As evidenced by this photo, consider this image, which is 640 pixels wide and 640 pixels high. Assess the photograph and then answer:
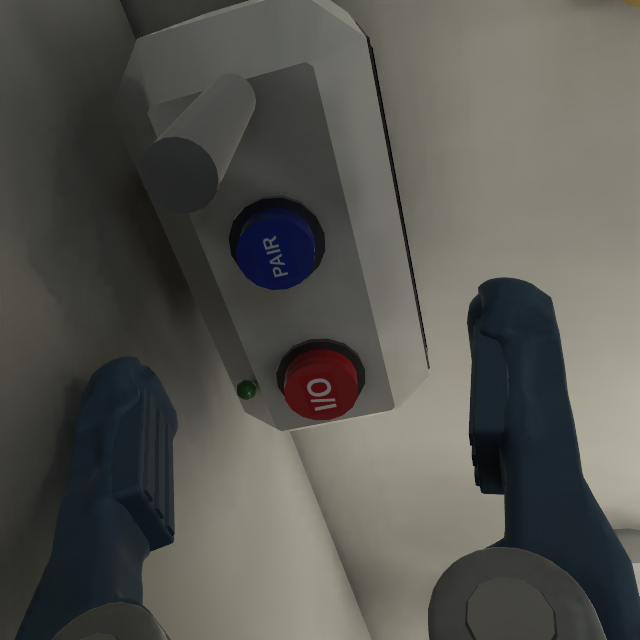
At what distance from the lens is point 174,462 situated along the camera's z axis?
0.158m

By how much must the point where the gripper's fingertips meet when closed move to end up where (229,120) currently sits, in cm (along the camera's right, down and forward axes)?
(-1.3, -4.0, -3.9)

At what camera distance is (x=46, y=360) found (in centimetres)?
11.1

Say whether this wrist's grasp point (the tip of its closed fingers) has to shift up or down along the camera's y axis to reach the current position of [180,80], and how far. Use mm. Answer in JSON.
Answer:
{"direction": "up", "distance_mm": 58}

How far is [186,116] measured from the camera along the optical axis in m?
0.077

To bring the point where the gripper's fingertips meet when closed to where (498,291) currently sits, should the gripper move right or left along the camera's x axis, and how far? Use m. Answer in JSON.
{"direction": "right", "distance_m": 0.036}

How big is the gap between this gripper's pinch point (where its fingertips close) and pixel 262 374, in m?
0.033

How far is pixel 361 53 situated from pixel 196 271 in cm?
6.5

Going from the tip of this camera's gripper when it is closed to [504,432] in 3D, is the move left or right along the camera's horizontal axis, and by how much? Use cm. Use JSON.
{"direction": "right", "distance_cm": 2.9}

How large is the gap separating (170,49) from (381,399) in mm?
103

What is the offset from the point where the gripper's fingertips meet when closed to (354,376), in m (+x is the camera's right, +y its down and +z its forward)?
(0.011, 0.006, 0.021)

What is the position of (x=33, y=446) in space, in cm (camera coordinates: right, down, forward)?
(-5.4, 2.4, 10.2)

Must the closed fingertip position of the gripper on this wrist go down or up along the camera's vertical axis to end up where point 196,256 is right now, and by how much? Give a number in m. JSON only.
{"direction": "up", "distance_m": 0.025}

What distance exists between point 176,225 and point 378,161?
2.04 inches

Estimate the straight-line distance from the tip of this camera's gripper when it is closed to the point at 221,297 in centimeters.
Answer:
3.2

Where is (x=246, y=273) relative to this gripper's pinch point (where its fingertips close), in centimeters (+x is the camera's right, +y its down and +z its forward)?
(-1.5, -1.9, 0.2)

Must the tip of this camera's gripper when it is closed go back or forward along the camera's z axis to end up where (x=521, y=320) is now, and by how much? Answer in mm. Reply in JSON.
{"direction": "back", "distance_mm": 23}

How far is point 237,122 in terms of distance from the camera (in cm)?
8.8

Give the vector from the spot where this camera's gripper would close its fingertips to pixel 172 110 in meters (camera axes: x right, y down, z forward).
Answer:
(-0.029, -0.052, -0.010)

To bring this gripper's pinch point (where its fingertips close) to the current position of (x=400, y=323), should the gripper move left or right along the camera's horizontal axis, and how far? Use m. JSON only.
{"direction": "right", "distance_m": 0.024}
